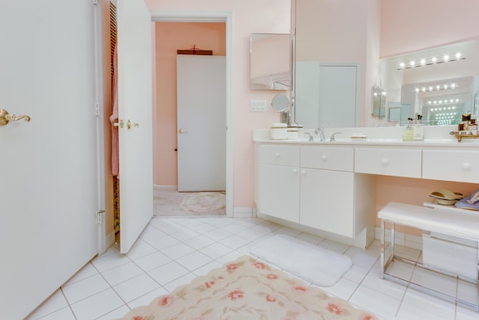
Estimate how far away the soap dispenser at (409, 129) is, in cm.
155.1
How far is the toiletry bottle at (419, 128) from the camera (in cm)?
158.7
